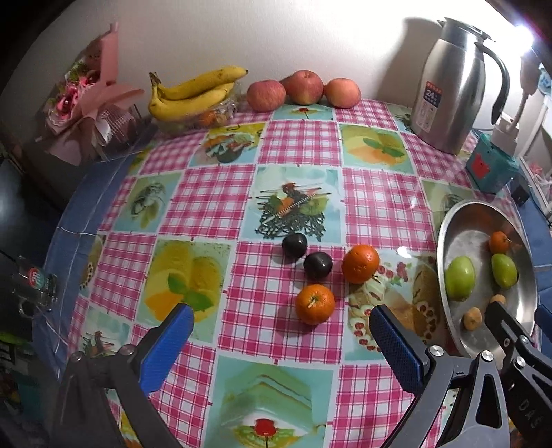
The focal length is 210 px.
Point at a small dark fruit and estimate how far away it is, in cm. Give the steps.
Position in the image: (294, 244)
Edge pixels: (293, 233), (296, 258)
Size in the image = √((296 - 293)² + (258 - 233)²) = 25 px
Actual size ≈ 2.6 cm
Distance from the camera = focal length × actual size / size in the image = 210 × 2.6 / 25 = 21.8 cm
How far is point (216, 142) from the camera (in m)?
0.331
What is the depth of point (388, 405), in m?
0.140
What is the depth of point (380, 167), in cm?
27.0
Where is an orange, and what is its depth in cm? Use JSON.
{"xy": [361, 262], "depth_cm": 17.8}
